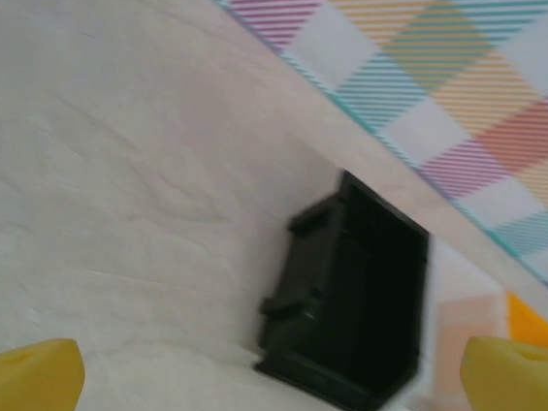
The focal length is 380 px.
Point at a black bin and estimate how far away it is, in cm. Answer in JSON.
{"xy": [351, 291], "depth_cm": 39.5}
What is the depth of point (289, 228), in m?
0.381
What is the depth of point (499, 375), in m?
0.079
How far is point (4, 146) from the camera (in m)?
0.273
